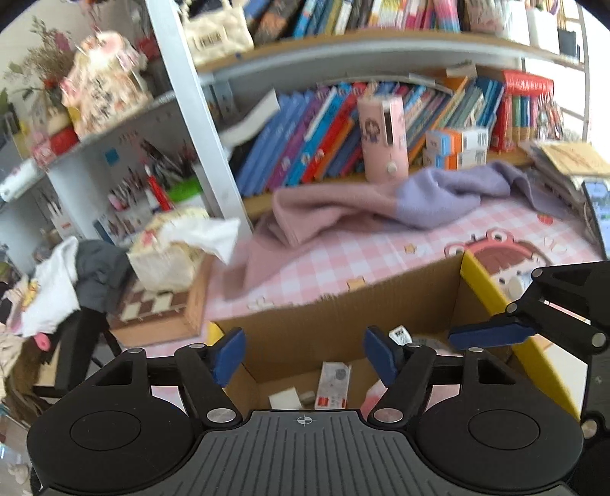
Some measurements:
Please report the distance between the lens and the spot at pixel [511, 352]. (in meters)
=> 0.170 m
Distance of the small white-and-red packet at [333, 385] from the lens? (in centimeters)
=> 26.3 cm
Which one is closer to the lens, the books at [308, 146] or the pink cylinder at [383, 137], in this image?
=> the pink cylinder
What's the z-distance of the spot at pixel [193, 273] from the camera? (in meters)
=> 0.371 m
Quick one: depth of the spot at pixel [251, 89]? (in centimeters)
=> 58.8 cm
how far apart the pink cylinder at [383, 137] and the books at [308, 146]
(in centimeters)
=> 15.1 cm
